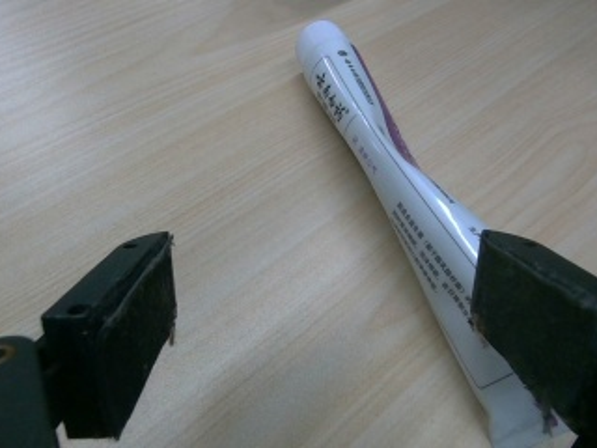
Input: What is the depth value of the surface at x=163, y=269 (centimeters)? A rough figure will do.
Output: 9
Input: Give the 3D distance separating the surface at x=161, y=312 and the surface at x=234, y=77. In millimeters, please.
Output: 164
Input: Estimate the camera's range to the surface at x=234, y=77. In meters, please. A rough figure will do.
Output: 0.22
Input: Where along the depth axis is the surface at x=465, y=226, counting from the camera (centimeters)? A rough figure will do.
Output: 13
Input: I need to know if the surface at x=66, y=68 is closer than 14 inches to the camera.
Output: yes
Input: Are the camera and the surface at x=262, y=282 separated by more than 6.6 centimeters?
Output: yes
